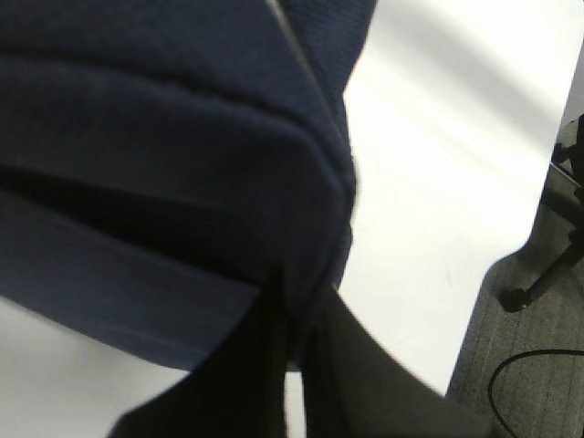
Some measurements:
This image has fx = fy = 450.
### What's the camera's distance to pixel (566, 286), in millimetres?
I'd estimate 1417 millimetres.

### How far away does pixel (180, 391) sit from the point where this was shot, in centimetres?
Looks like 6.5 centimetres.

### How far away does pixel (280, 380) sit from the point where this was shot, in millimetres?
It's 73 millimetres away.

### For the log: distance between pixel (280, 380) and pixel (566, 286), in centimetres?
The distance is about 161.1 centimetres.

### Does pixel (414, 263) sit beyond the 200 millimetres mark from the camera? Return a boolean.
True

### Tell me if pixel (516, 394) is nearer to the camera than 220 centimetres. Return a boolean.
True

